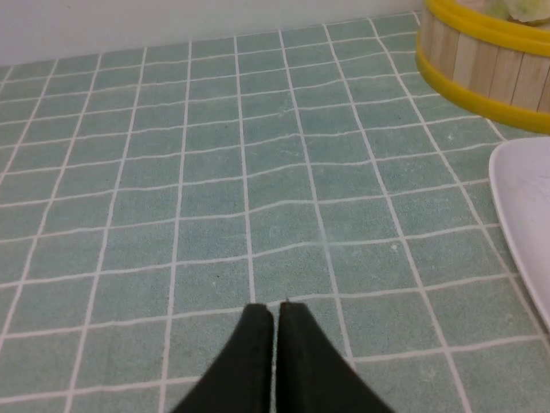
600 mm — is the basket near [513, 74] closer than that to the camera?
yes

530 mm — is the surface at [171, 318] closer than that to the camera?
yes

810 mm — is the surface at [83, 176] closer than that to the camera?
yes

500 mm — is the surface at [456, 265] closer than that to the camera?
yes

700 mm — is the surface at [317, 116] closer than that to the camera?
yes

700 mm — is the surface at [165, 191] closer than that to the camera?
yes

